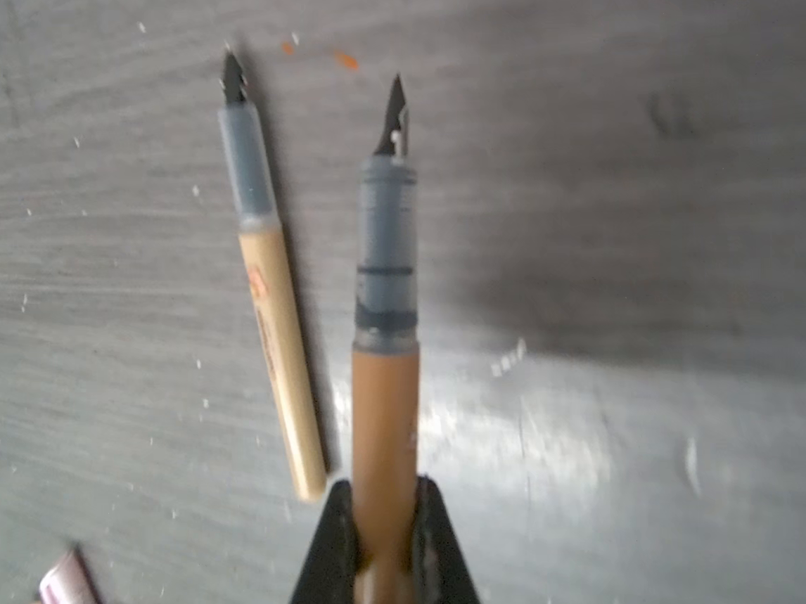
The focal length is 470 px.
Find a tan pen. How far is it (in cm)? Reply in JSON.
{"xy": [245, 151], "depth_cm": 12.2}
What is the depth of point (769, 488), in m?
0.098
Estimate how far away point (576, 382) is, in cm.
11.0
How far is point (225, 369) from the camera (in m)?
0.158
